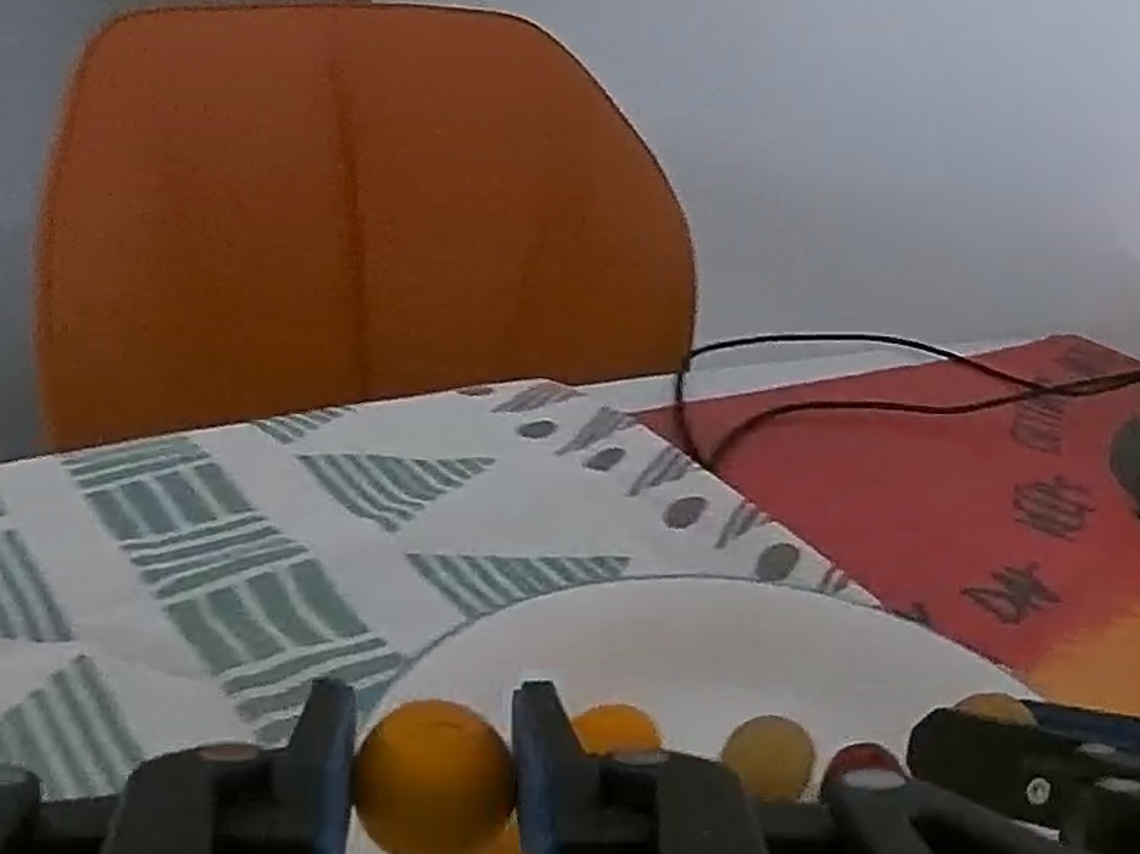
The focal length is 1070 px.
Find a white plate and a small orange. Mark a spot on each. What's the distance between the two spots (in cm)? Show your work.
White plate: at (702, 652), depth ~ 29.6 cm
Small orange: at (430, 768), depth ~ 12.8 cm
Offset in the image plane ~ 7.8 cm
Depth offset = 29.6 - 12.8 = 16.8 cm
Straight-line distance = sqrt(offset in the image plane**2 + depth offset**2) = sqrt(7.8**2 + 16.8**2) = 18.5 cm
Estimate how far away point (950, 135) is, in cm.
81.3
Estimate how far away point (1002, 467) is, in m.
0.493
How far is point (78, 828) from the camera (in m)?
0.092
